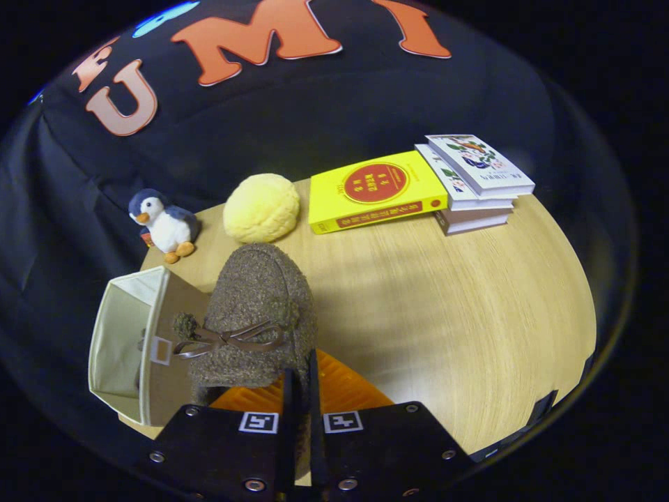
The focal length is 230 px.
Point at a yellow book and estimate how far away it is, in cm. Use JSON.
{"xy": [372, 191], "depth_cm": 39.9}
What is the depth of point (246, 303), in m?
0.145
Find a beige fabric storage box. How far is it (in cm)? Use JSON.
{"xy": [129, 346], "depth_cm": 31.7}
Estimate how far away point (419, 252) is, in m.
0.354
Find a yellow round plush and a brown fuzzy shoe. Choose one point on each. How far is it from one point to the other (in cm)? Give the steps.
Yellow round plush: at (261, 206), depth ≈ 40.0 cm
Brown fuzzy shoe: at (258, 314), depth ≈ 13.7 cm
Offset across the image ≈ 15.7 cm
Depth offset = 40.0 - 13.7 = 26.3 cm
Total distance = sqrt(offset across the image^2 + depth offset^2) = sqrt(15.7^2 + 26.3^2) = 30.6 cm
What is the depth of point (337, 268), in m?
0.388
